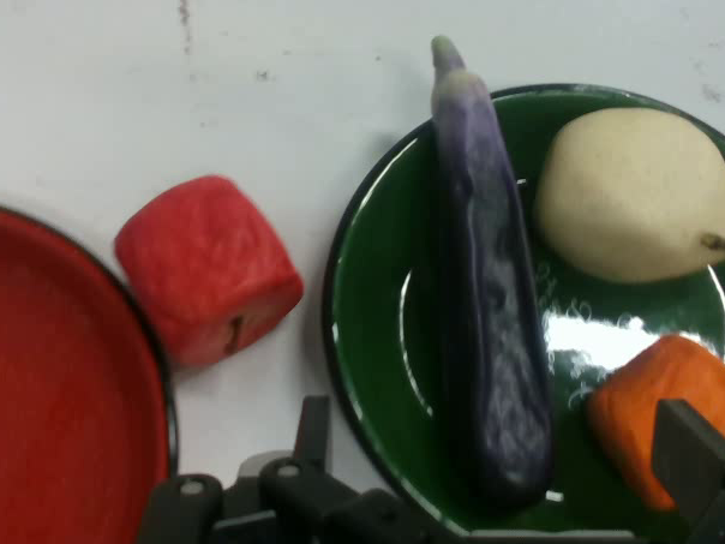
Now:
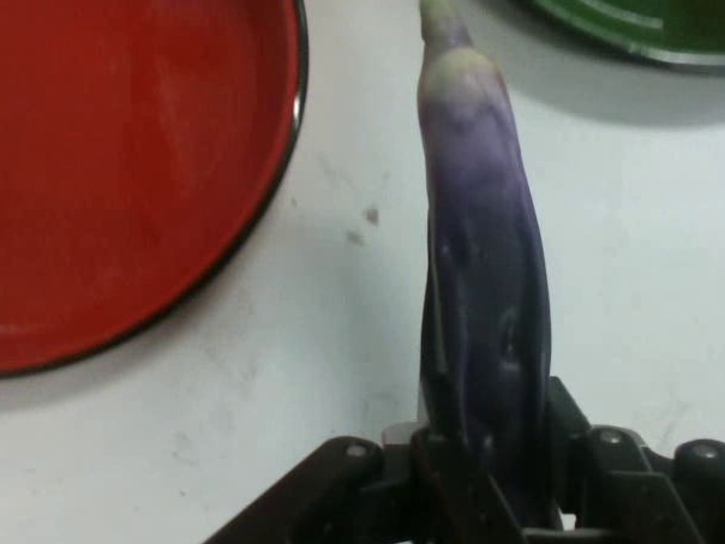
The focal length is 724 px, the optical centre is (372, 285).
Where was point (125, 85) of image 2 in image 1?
[4, 490]
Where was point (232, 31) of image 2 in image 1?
[122, 450]
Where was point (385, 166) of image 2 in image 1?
out of view
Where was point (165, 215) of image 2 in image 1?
out of view
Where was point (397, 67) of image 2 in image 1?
hidden
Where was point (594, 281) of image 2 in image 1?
out of view
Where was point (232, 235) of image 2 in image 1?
out of view
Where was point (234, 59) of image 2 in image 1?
[119, 479]
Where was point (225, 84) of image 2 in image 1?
[104, 504]
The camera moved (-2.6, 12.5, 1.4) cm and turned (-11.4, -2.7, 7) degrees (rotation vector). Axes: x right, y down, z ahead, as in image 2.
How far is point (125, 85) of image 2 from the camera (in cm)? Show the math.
Same point in image 1: (4, 490)
Lens distortion: small
Without the rotation = (4, 490) rotated by (11.4, 2.7, -7) degrees = (77, 377)
Disparity in y = 377 − 85 = 292 px
Pixels from centre = 377 − 285 = 92 px
Depth = (focal length × move down − pixels from centre × move ahead) ÷ disparity = (724 × 12.5 − 92 × 1.4) ÷ 292 = (9050 − 128.8) ÷ 292 = 8921.2 ÷ 292 = 30.6 cm
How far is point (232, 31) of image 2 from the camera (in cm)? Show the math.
Same point in image 1: (122, 450)
Lens distortion: small
Without the rotation = (122, 450) rotated by (11.4, 2.7, -7) degrees = (178, 328)
Disparity in y = 328 − 31 = 297 px
Pixels from centre = 328 − 285 = 43 px
Depth = (focal length × move down − pixels from centre × move ahead) ÷ disparity = (724 × 12.5 − 43 × 1.4) ÷ 297 = (9050 − 60.2) ÷ 297 = 8989.8 ÷ 297 = 30.3 cm
